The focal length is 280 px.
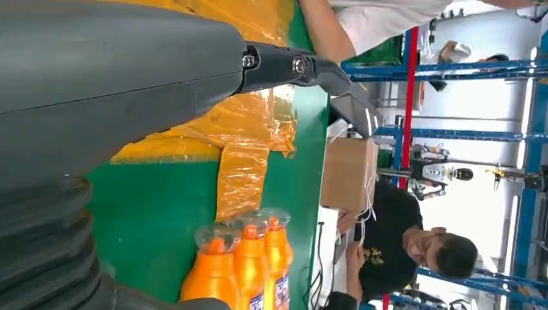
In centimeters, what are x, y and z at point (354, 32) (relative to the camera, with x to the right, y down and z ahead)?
(17.4, -28.6, 63.4)

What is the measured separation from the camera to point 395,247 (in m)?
1.093

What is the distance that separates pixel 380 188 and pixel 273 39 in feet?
2.916

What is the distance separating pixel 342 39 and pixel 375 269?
0.901 m

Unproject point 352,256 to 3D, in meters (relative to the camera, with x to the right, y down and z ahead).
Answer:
(0.289, 0.393, 1.082)

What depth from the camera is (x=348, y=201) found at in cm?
74.0

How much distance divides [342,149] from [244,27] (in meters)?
0.429

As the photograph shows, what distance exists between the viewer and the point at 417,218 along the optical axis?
3.662ft

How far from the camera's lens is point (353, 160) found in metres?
0.739

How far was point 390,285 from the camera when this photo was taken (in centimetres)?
110.2

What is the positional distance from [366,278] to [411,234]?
255 millimetres

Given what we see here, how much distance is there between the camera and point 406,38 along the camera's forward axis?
1905 millimetres

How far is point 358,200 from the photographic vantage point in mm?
732

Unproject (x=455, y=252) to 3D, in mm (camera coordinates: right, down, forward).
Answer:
(612, 330, 946)

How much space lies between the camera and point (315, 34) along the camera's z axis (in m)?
0.620

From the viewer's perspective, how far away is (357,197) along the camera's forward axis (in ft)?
2.408
